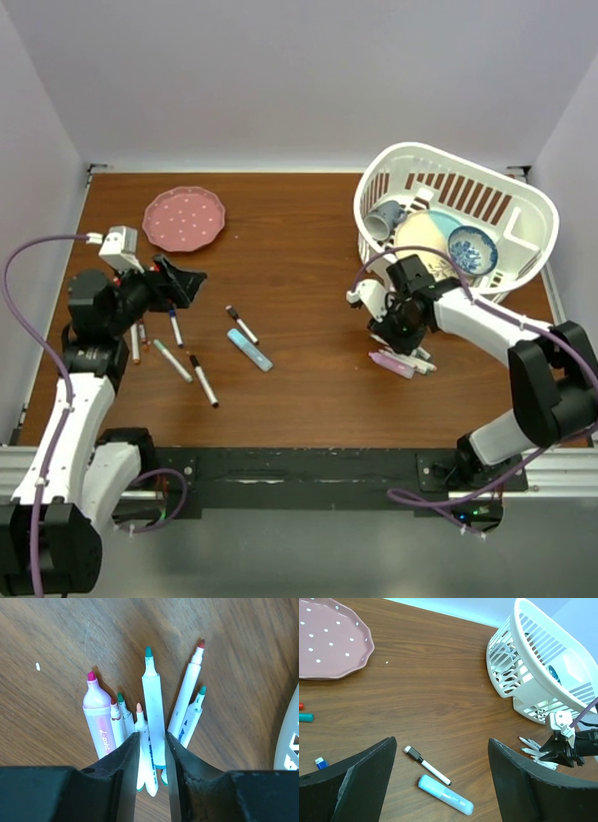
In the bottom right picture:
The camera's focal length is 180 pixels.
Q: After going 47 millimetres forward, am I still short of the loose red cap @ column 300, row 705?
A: Yes
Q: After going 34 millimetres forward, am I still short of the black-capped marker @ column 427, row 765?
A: Yes
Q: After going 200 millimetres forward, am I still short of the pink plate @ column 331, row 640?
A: Yes
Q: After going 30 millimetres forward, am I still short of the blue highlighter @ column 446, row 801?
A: No
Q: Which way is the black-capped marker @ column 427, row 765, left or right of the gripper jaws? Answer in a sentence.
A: Horizontally, the black-capped marker @ column 427, row 765 is offset from the gripper to the left.
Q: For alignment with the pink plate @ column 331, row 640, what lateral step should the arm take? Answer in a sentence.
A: Measured left/right from the fingertips, the pink plate @ column 331, row 640 sits 0.218 metres to the left.
